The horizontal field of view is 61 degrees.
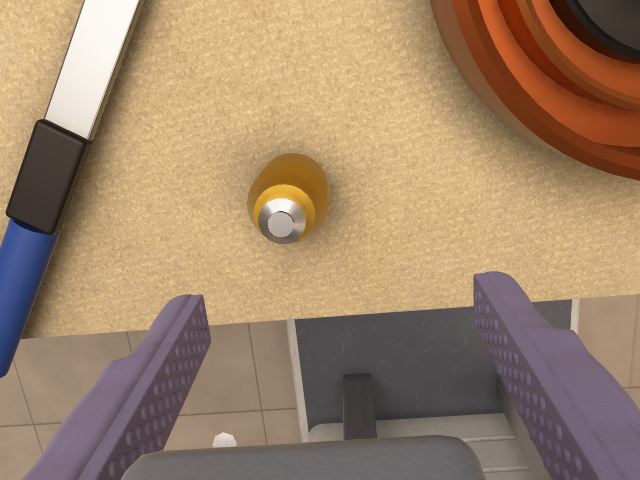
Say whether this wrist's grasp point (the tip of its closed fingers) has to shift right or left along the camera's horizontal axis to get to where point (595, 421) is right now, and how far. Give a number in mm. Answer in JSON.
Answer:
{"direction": "right", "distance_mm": 42}

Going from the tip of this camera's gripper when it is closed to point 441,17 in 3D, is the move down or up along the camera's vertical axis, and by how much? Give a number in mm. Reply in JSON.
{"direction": "up", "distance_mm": 166}

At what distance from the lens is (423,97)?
399 millimetres

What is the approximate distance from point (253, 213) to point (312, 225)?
43 millimetres

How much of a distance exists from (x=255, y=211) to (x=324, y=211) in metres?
0.049

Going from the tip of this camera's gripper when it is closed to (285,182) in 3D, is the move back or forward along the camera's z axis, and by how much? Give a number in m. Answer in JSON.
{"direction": "forward", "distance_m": 0.188}

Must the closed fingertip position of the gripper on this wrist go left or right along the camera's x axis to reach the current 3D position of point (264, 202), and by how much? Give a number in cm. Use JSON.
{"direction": "left", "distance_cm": 4.1}

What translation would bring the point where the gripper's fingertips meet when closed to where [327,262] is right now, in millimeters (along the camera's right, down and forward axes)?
(0, -3, 275)

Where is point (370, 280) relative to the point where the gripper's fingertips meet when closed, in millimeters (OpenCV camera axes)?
(36, 12, 279)

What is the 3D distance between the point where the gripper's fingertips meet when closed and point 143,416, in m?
0.070

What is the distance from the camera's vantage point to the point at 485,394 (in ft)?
3.565

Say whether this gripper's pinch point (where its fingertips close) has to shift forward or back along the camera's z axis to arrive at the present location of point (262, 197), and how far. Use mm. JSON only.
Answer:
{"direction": "forward", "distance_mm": 186}

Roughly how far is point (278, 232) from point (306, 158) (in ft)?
0.300

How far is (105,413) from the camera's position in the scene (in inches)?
4.33

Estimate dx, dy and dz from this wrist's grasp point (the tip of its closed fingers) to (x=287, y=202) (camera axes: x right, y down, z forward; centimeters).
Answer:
(-2.6, -4.4, 16.8)

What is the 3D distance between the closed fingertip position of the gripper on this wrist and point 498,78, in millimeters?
218

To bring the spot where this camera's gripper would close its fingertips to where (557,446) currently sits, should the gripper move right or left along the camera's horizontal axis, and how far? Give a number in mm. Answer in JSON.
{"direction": "right", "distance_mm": 38}

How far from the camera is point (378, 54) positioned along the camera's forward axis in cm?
39.1

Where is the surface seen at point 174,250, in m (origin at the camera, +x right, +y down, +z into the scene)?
(-0.118, 0.009, 0.444)

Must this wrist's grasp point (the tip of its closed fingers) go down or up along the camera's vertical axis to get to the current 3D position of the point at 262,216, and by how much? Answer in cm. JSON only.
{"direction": "up", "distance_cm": 3.6}
